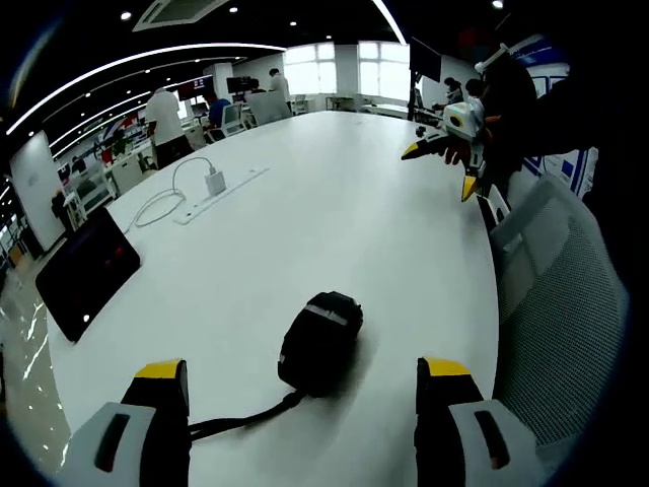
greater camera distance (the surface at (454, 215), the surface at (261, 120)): the surface at (261, 120)
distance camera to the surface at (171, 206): 46.0 cm
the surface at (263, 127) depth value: 113.3 cm
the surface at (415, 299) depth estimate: 24.5 cm
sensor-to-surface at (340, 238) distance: 33.1 cm
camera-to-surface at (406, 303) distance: 24.2 cm
